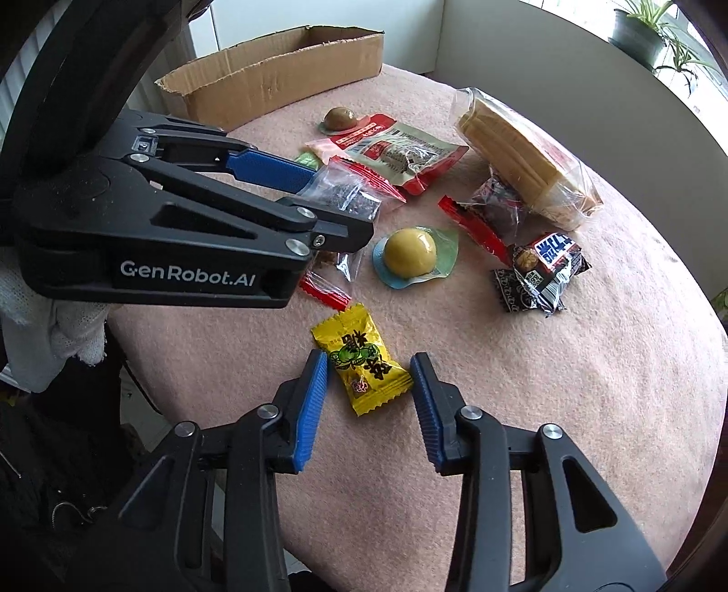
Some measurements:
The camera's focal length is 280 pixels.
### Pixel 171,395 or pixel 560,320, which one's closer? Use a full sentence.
Between pixel 560,320 and pixel 171,395, the one more in the foreground is pixel 171,395.

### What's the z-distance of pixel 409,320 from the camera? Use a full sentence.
The camera depth at pixel 409,320 is 0.136 m.

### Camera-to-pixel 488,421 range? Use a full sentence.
The camera's distance to pixel 488,421 comes out to 0.071 m.

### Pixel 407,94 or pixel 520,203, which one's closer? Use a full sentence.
Looking at pixel 520,203 and pixel 407,94, what sits nearer the lens is pixel 520,203.

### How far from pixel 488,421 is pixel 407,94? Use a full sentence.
In the real scene, pixel 407,94 and pixel 488,421 are separated by 0.320 m, point to point.

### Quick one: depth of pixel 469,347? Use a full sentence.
The z-distance from the camera to pixel 469,347 is 0.129 m.

